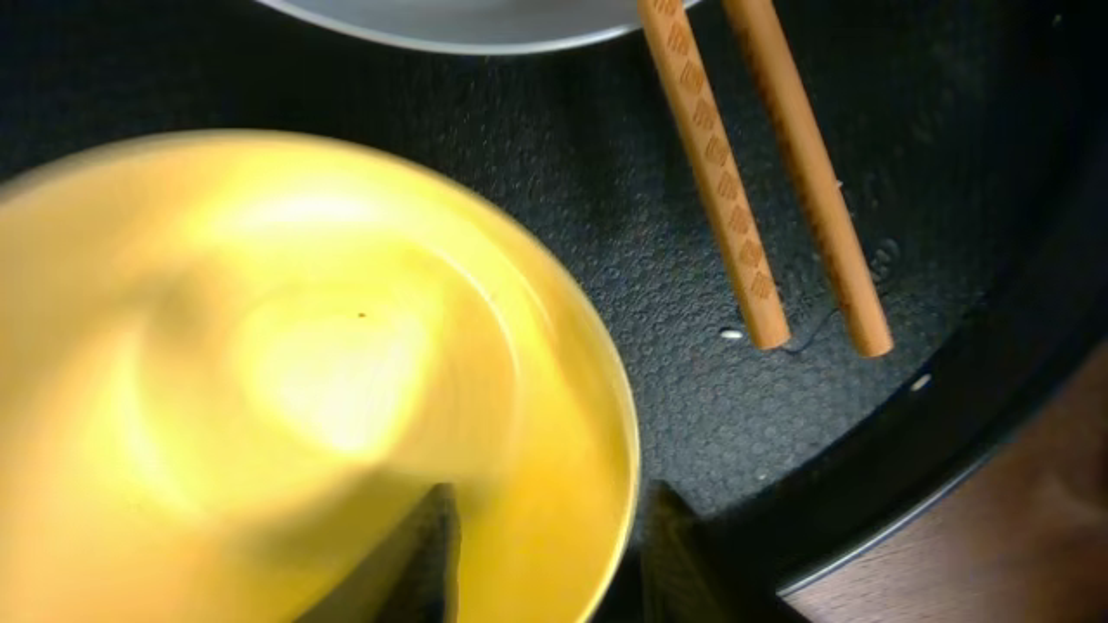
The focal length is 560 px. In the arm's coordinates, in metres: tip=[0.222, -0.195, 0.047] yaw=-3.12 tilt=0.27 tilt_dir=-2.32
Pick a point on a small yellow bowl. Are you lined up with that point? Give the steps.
Small yellow bowl: pixel (302, 343)
Going straight down, the gripper lands at: (508, 382)
Error right in the image ≈ -0.049 m
Error up in the image ≈ 0.018 m
Image right, in the arm's axes = (cos(yaw), sin(yaw)) = (cos(-3.12), sin(-3.12)) = (-1.000, -0.022)
Image up, in the arm's axes = (-sin(yaw), cos(yaw)) = (0.022, -1.000)
Move = error right × image right + error up × image up = -0.049 × (-1.000, -0.022) + 0.018 × (0.022, -1.000) = (0.049, -0.017) m
Goal = tip + move = (0.222, -0.195) + (0.049, -0.017) = (0.271, -0.212) m
Length of the move = √(0.049² + (-0.017)²) = 0.052 m
Lined up (within 0.02 m)? 0.052 ≥ 0.02, so no
